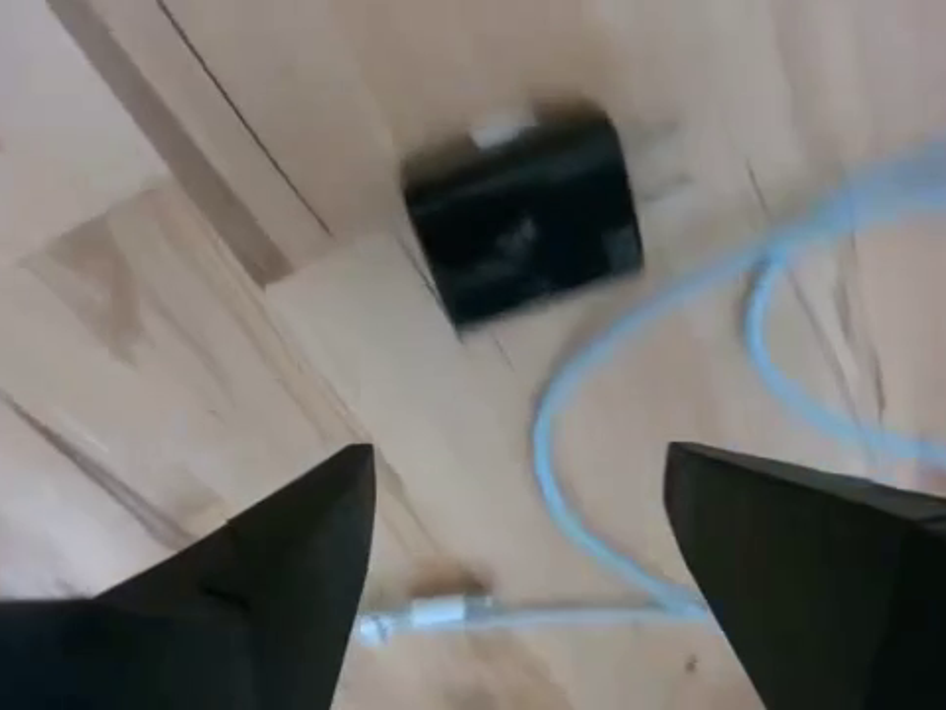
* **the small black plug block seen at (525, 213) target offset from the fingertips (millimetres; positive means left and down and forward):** (-3, -38, 33)
